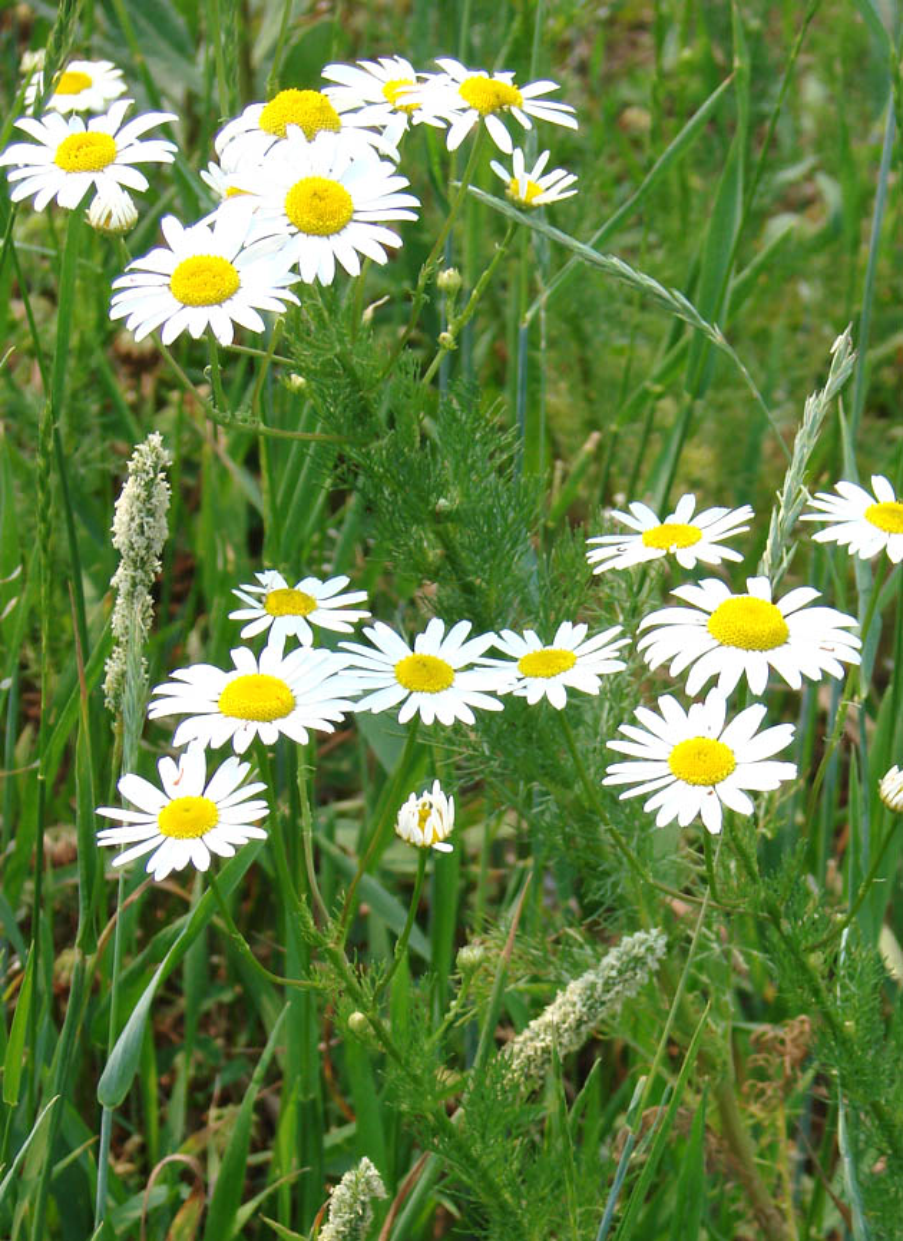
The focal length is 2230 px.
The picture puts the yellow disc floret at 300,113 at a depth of 42 centimetres.
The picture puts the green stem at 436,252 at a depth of 41 centimetres.
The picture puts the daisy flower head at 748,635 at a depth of 39 centimetres.
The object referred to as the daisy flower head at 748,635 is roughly 4 centimetres long.
